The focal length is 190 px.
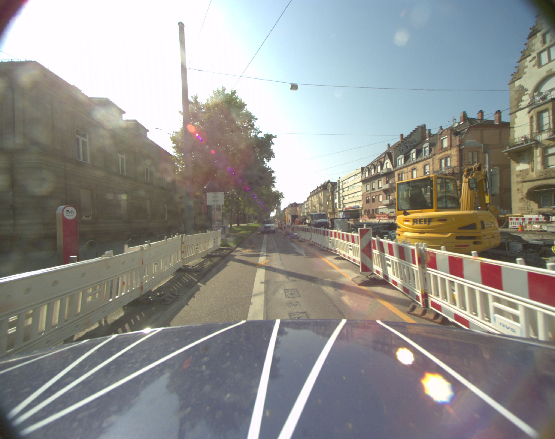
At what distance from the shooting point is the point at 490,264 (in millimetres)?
4869

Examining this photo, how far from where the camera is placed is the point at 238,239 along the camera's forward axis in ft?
54.3

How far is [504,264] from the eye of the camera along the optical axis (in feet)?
15.2

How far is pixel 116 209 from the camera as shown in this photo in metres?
15.4

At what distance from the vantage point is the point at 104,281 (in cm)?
296

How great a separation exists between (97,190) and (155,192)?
23.8 feet

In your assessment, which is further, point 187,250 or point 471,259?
point 187,250

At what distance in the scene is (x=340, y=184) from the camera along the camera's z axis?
7295 cm

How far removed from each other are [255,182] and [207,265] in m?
21.9

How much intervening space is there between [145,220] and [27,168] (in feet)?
30.1

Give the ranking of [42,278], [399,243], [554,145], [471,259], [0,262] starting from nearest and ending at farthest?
[471,259]
[399,243]
[42,278]
[0,262]
[554,145]

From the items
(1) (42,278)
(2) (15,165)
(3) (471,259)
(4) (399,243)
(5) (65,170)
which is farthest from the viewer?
(5) (65,170)

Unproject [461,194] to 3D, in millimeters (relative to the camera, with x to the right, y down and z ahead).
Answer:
(5820, -863, 6212)

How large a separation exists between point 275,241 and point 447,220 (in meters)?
12.0

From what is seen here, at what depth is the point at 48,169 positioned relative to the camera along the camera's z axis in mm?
10748

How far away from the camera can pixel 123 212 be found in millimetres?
16606

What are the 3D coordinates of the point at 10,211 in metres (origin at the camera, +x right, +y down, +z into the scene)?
(-13.86, -0.53, 10.07)

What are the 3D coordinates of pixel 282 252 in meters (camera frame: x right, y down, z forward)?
(0.20, 1.64, 10.41)

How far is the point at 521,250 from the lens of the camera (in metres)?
6.13

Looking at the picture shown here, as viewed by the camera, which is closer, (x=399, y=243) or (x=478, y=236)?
(x=478, y=236)

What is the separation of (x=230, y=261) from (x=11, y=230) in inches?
479

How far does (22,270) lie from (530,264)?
15008 millimetres

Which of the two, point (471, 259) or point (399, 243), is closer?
point (471, 259)
